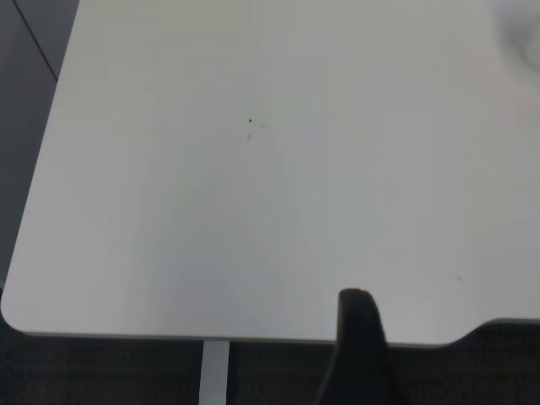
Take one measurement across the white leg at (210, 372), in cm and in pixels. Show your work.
Real size ≈ 6.2 cm
Endpoints: (201, 372), (227, 373)
Size in pixels = √((227 − 201)² + (373 − 372)²) = 26 px
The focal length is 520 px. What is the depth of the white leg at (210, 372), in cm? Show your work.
Depth = focal length × real size / size in pixels = 520 × 6.2 / 26 = 124.0 cm
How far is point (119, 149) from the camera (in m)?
0.538
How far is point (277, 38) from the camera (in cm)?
61.1
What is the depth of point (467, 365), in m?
1.255
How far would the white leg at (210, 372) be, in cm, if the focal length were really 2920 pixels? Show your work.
Depth = focal length × real size / size in pixels = 2920 × 6.2 / 26 = 696.3 cm
